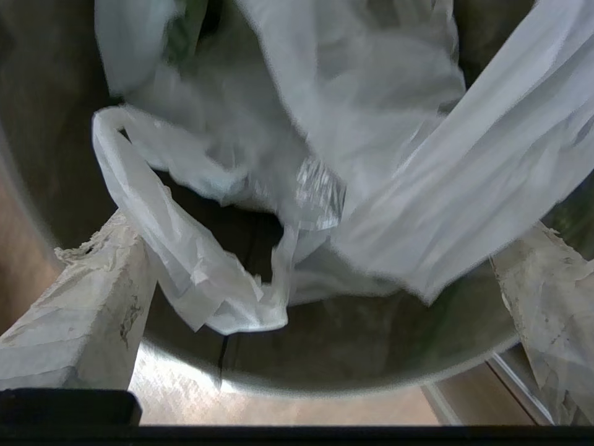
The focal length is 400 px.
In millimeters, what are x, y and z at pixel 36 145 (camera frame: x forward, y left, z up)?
(111, 74, 22)

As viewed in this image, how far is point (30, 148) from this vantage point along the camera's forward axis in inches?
4.29

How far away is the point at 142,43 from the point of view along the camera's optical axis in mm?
133

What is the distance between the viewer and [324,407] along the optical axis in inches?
19.78

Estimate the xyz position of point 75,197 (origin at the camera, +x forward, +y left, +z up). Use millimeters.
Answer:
(127, 71, 8)

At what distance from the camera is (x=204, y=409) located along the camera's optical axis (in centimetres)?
49.7

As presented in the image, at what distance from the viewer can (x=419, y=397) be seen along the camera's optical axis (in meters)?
0.499

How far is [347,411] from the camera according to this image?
50.3 cm

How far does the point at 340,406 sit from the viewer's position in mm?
506

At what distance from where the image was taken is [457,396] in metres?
0.371

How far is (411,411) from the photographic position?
1.674 feet
